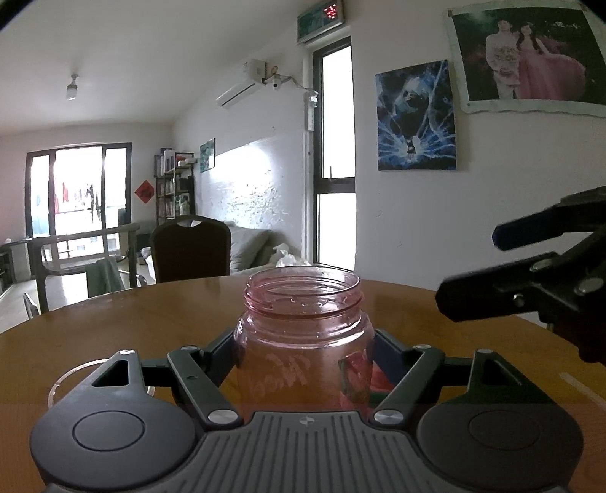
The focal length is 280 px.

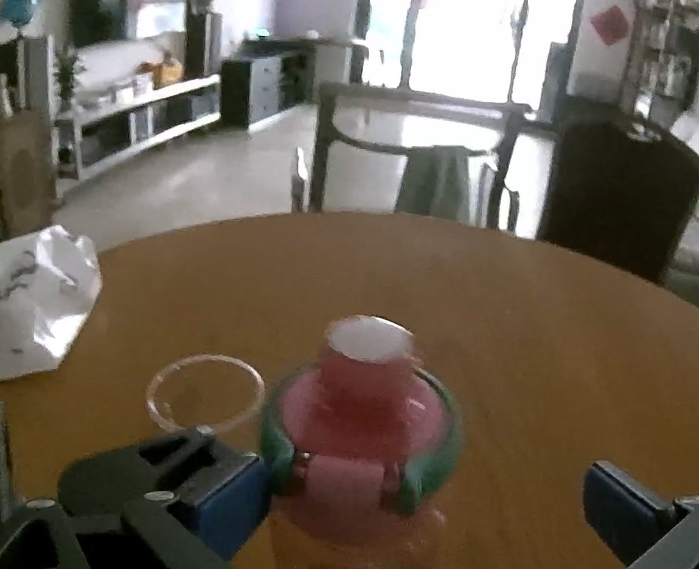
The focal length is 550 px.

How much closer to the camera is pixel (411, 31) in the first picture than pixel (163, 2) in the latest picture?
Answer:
1.97 metres
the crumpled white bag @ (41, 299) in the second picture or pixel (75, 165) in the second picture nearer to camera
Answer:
the crumpled white bag @ (41, 299) in the second picture
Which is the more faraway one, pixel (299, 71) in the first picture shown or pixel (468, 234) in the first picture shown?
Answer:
pixel (299, 71) in the first picture shown
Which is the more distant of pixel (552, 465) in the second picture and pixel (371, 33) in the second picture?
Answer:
pixel (371, 33) in the second picture
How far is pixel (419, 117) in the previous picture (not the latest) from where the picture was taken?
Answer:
1.57 metres
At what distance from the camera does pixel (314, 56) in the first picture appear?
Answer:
2.30 metres
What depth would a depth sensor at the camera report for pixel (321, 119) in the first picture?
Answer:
2.33 metres
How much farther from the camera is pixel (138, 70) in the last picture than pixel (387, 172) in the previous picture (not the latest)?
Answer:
1.67 metres
